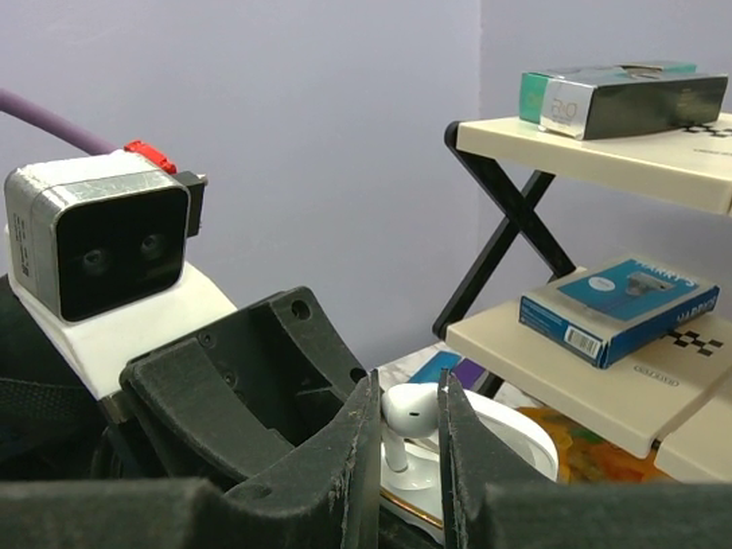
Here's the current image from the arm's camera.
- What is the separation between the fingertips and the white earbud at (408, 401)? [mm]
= 11
